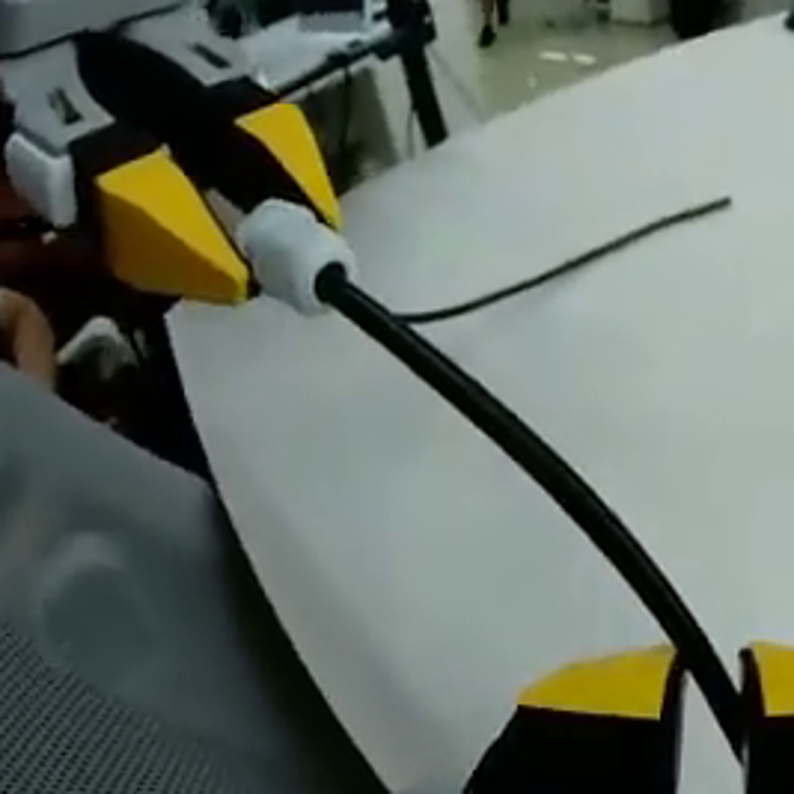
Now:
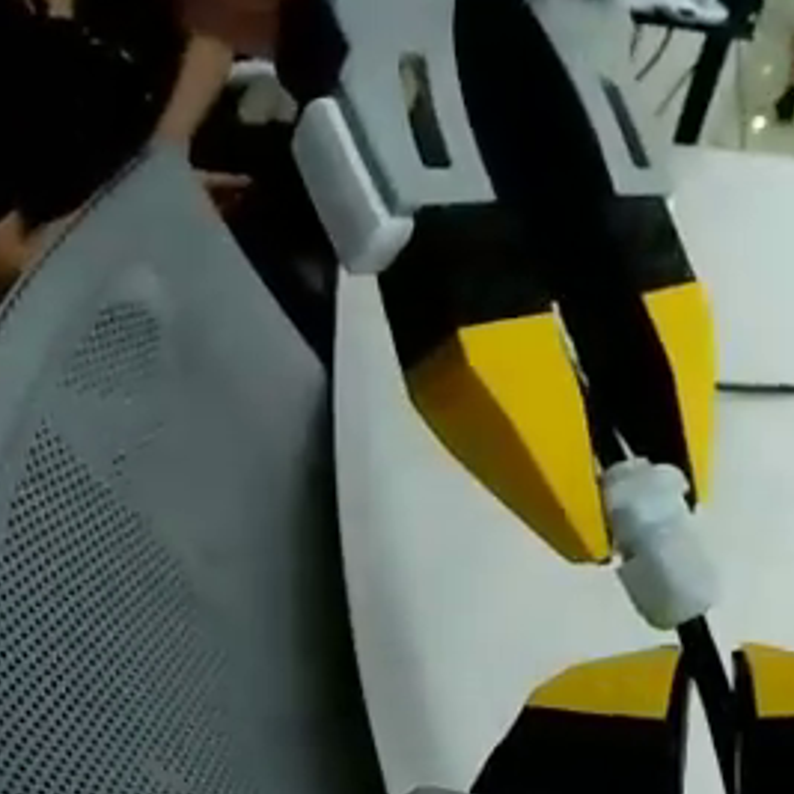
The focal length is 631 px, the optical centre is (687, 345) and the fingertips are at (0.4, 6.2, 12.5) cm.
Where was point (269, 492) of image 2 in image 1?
[200, 600]
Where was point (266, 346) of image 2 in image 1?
[145, 478]
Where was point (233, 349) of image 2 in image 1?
[118, 490]
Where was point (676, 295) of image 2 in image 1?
[266, 113]
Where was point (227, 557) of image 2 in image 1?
[190, 677]
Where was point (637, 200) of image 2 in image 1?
[222, 84]
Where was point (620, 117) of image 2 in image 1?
[206, 55]
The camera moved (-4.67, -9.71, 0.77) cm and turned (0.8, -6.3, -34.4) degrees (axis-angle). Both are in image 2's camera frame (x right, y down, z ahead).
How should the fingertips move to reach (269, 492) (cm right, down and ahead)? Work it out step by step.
Match in image 1: (200, 600)
Lens distortion: too large to triangulate
Estimated depth: about 24.3 cm
Right of the camera: about -19.6 cm
Down from the camera: about 6.9 cm
Offset = (right, down, depth) - fingertips = (-19.6, 6.9, 24.3) - (0.4, 6.2, 12.5) = (-20.0, 0.7, 11.8) cm
Would closing now pinch that exact spot? no
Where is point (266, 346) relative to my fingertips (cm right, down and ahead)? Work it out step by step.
Match in image 1: (145, 478)
Lens distortion: too large to triangulate
Estimated depth: about 26.7 cm
Right of the camera: about -21.3 cm
Down from the camera: about 0.1 cm
Offset = (right, down, depth) - fingertips = (-21.3, 0.1, 26.7) - (0.4, 6.2, 12.5) = (-21.7, -6.1, 14.2) cm
Would closing now pinch that exact spot? no
